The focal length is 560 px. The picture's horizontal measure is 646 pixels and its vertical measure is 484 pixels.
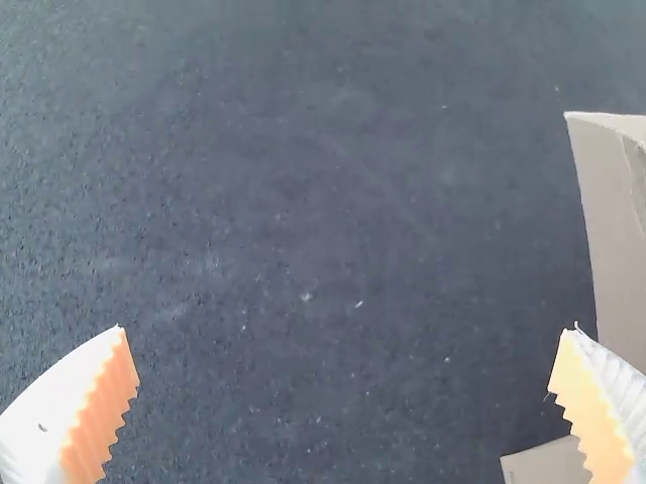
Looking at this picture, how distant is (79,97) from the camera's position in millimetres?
316

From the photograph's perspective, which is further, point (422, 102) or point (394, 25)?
point (394, 25)

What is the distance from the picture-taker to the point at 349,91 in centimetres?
35.0

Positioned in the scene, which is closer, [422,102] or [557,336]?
[557,336]

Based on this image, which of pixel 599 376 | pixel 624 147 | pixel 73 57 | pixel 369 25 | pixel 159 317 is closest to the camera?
pixel 599 376

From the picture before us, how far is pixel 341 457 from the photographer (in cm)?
25.4

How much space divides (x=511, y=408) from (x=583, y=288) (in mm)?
93

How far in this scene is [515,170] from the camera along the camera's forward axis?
1.133 ft

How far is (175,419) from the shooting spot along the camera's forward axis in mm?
247

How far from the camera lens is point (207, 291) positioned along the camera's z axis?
0.912 ft

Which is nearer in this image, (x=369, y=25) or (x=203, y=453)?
(x=203, y=453)

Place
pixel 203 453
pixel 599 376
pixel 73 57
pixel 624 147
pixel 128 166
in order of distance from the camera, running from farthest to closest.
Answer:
1. pixel 73 57
2. pixel 128 166
3. pixel 203 453
4. pixel 624 147
5. pixel 599 376

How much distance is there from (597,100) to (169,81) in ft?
1.068

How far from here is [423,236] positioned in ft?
1.026

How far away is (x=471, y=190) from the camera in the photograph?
33.2 cm

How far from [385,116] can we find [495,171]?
7.8 centimetres

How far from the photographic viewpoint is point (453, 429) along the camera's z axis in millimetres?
269

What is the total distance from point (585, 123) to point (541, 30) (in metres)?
0.295

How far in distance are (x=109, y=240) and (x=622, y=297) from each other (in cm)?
25.1

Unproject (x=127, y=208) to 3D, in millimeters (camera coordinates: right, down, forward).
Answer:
(-123, -25, 290)

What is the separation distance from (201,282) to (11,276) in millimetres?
116

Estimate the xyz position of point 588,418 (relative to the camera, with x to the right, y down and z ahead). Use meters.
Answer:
(0.052, 0.036, 0.105)

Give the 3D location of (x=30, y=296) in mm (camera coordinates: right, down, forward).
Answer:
(-174, 24, 257)
